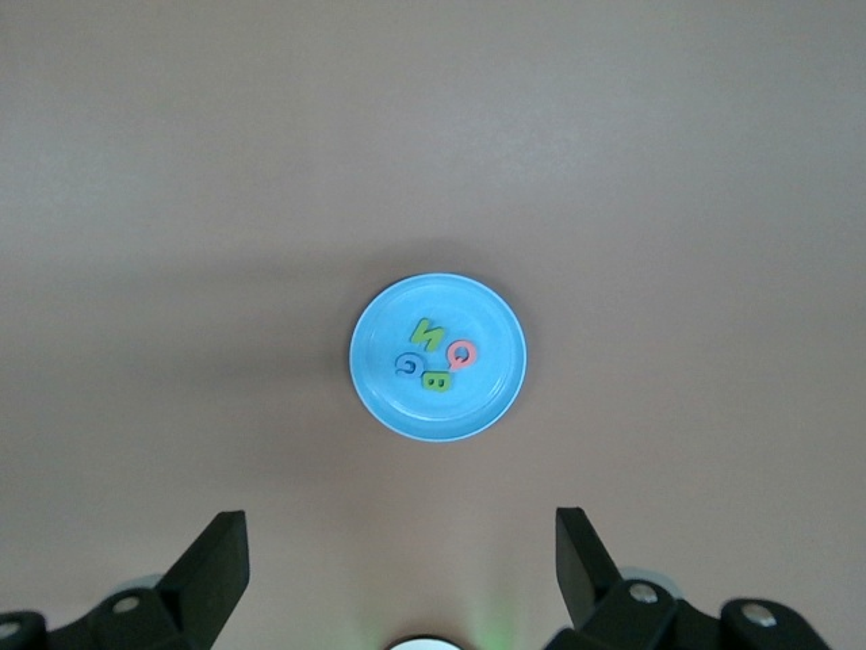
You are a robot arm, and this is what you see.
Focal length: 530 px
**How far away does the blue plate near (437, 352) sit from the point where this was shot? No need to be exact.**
61 cm

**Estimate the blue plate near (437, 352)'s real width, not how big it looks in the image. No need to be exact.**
20 cm

